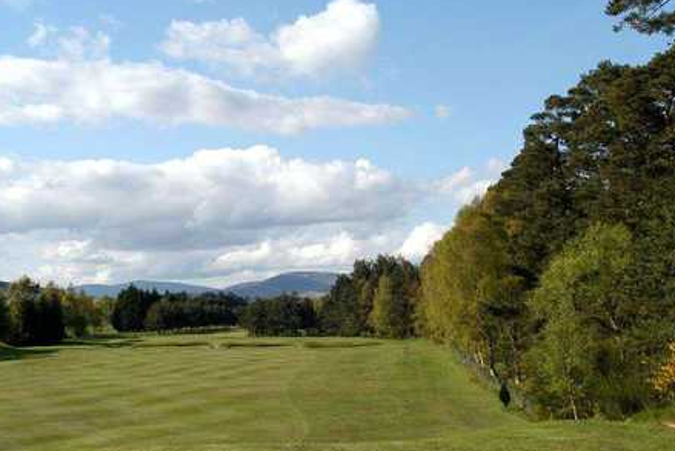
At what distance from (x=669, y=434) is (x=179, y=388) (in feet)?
132

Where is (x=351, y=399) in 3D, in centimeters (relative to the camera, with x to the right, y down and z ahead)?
(91, 1143, 4734)

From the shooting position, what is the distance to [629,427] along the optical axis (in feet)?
62.3

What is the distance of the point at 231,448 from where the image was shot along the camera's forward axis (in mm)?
15828

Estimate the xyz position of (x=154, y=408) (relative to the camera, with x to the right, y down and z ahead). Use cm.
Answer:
(-1050, 1051, 4120)

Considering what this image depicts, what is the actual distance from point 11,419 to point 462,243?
35277 mm

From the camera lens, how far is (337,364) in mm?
78015

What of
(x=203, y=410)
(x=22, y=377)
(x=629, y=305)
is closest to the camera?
(x=629, y=305)

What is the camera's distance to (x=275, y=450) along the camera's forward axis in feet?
50.8

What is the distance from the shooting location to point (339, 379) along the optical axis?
6113cm

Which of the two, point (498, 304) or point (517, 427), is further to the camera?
point (498, 304)

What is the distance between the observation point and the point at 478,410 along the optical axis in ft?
140

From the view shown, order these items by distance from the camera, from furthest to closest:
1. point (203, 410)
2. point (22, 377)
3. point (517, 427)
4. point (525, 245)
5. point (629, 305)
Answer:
point (22, 377) > point (525, 245) > point (203, 410) > point (629, 305) > point (517, 427)

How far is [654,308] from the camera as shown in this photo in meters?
26.5

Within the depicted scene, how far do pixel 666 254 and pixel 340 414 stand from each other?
75.8ft

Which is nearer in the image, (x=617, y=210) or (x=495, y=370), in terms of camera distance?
(x=617, y=210)

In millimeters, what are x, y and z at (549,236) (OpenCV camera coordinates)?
(13642, 710, 46821)

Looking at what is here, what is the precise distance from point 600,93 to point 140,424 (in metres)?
30.1

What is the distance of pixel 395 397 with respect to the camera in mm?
48308

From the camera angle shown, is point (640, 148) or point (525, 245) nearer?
point (640, 148)

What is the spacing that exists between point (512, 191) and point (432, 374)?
21206 mm

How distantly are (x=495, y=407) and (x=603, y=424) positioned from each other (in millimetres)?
24675

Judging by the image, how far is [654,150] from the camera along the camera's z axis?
115 ft
